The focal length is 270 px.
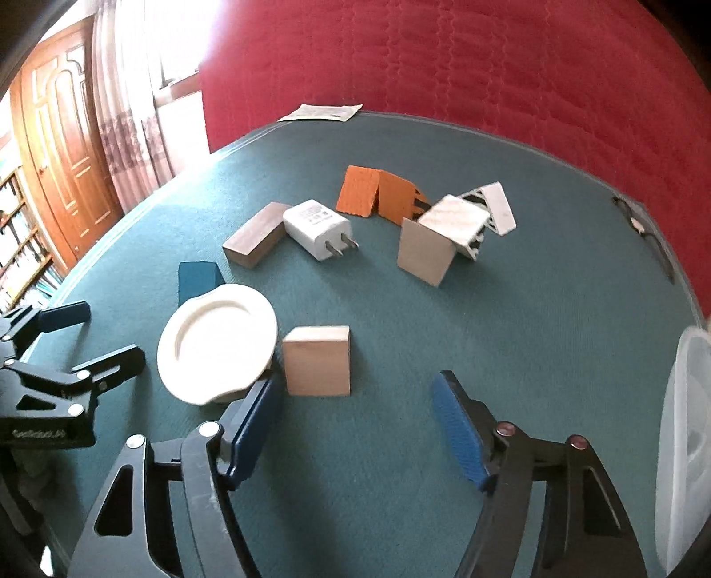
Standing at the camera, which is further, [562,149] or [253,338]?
[562,149]

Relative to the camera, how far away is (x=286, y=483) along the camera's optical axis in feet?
0.306

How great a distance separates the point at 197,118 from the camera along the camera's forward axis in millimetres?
1050

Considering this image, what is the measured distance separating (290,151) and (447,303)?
0.289m

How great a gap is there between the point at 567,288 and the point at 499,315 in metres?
0.074

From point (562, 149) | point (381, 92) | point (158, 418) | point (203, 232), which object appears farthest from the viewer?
point (381, 92)

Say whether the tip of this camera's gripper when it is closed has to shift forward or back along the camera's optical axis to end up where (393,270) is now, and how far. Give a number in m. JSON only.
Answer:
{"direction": "forward", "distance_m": 0.039}

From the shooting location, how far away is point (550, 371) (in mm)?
120

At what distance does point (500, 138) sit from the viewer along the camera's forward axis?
0.374 m

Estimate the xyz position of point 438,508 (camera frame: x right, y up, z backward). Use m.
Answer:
(0.033, -0.084, -0.085)

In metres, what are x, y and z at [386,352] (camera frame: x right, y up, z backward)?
(0.015, -0.025, -0.133)

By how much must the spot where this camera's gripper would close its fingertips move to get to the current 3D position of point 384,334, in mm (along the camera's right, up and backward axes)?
(13, 20, -10)

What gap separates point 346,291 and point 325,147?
250 millimetres

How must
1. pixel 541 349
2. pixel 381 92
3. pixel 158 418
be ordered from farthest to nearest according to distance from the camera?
pixel 381 92 → pixel 541 349 → pixel 158 418

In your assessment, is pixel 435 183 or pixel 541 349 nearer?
pixel 541 349

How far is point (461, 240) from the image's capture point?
127mm

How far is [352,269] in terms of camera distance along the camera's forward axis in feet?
0.555

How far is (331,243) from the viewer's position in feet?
0.546

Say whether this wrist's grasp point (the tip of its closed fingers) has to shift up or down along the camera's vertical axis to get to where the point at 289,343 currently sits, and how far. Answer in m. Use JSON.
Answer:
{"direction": "up", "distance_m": 0.018}

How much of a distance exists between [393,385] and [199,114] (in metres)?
1.609

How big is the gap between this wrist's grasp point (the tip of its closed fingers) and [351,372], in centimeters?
0.6

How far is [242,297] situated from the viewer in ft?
0.420

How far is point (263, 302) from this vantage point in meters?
0.126

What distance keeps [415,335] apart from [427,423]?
46 mm

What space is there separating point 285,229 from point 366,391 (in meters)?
0.126

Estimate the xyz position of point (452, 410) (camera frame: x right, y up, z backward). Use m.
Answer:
(0.034, -0.039, -0.089)
